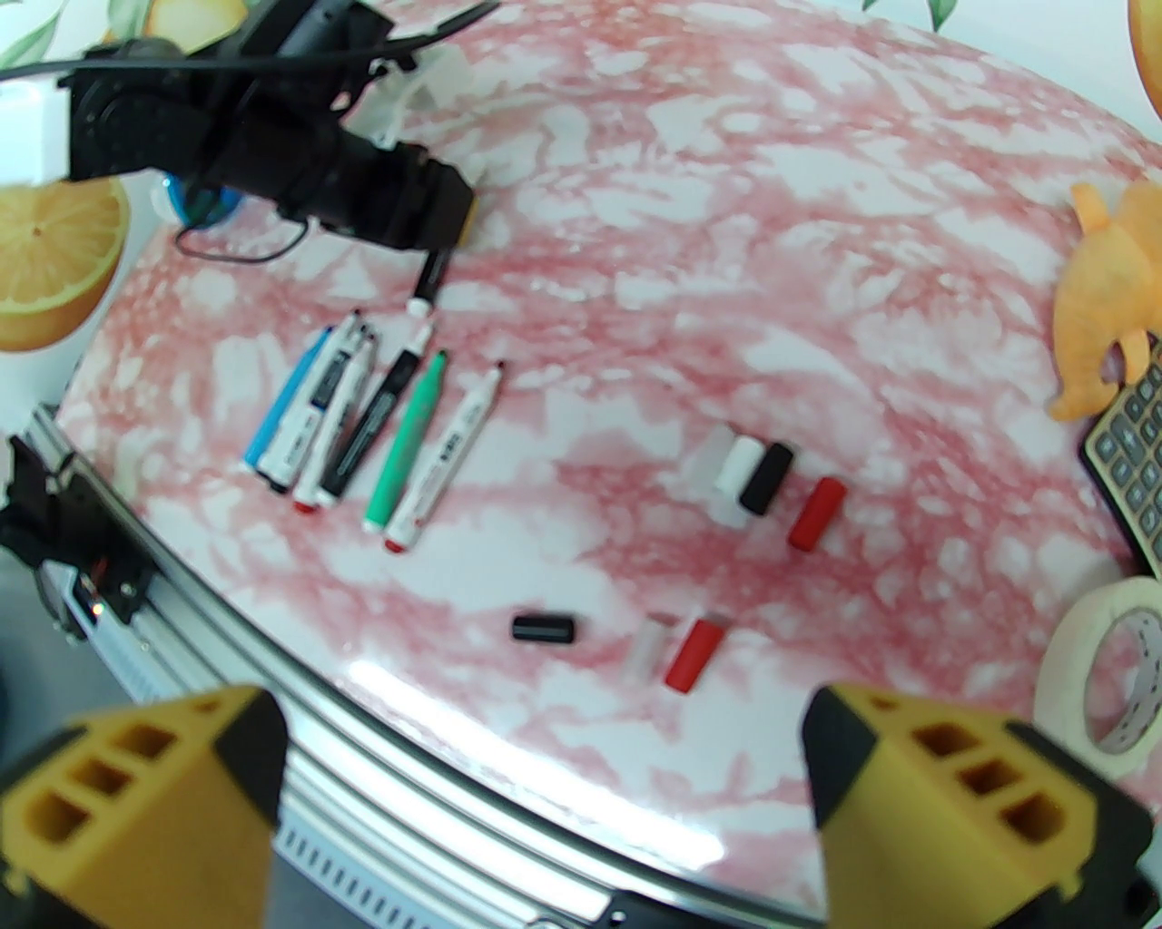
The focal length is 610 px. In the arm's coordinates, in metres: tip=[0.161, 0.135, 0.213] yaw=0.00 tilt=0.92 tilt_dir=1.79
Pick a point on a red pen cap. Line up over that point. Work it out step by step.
Red pen cap: at (700, 646)
Spot straight below the gripper: (668, 698)
Error right in the image ≈ 0.017 m
Error up in the image ≈ 0.025 m
Image right, in the arm's axes = (cos(yaw), sin(yaw)) = (cos(0.00), sin(0.00)) = (1.000, 0.000)
Image up, in the arm's axes = (-sin(yaw), cos(yaw)) = (0.000, 1.000)
Move = error right × image right + error up × image up = 0.017 × (1.000, 0.000) + 0.025 × (0.000, 1.000) = (0.017, 0.025) m
Goal = tip + move = (0.161, 0.135) + (0.017, 0.025) = (0.178, 0.160) m
Length of the move = √(0.017² + 0.025²) = 0.030 m
Lined up before moving (within 0.02 m)? 0.030 ≥ 0.02, so no
